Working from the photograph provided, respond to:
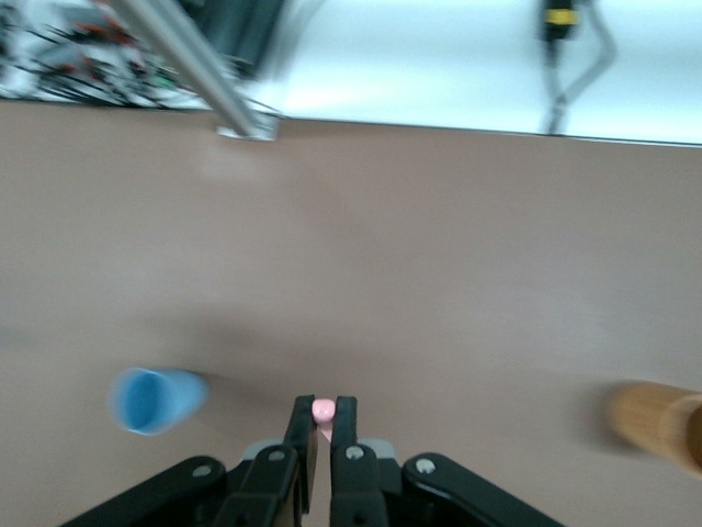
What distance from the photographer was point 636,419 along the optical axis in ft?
1.57

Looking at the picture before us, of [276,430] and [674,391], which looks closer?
[674,391]

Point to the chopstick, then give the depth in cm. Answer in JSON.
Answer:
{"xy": [324, 411], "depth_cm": 14.8}

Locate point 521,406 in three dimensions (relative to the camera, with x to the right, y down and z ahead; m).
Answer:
(0.219, 0.185, 0.552)

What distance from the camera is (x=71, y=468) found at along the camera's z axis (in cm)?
63.5

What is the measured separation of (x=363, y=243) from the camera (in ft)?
2.04

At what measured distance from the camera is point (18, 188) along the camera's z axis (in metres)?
0.74

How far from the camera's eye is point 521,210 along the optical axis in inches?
23.25

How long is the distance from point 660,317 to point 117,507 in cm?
63.1

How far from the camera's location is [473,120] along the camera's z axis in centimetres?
62.2

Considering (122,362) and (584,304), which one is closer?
(584,304)

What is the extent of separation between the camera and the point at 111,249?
0.69 m

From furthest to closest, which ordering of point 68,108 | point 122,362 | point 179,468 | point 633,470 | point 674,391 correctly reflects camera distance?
point 68,108 > point 122,362 > point 633,470 > point 674,391 > point 179,468

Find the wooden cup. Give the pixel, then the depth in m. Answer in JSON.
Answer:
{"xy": [659, 423], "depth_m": 0.437}

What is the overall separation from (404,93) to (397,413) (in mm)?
470

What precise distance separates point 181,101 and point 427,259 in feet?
1.61

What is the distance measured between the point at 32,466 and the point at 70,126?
1.841 ft

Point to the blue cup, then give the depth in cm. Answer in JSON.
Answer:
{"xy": [154, 399], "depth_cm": 57.3}

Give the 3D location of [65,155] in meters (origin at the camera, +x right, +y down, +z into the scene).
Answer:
(-0.505, -0.192, 0.736)

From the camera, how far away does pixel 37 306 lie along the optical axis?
0.69m
